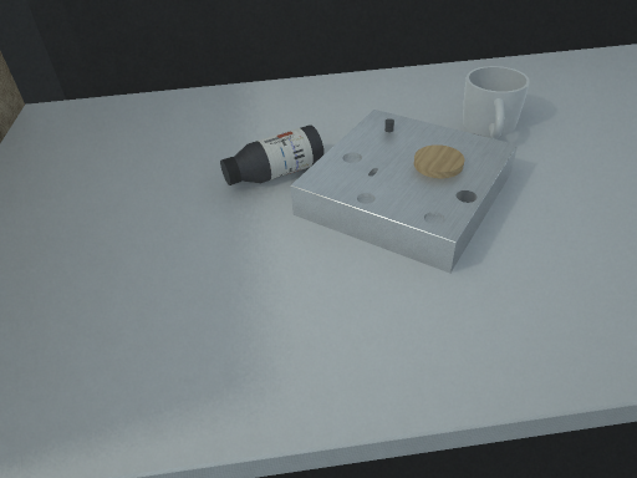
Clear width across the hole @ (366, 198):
0.018 metres
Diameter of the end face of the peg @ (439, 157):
0.051 metres
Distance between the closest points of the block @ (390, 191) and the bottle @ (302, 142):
0.014 metres
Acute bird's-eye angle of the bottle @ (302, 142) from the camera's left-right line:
28°
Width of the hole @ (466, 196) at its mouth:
0.020 metres
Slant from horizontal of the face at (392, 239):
90°
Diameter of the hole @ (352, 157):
0.021 metres
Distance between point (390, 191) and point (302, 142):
0.130 metres
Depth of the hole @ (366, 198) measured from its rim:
0.004 metres
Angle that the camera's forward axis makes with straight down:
48°
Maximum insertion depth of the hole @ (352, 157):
0.005 metres
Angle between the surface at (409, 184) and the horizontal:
0°
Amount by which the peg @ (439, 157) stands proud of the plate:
0.008 metres
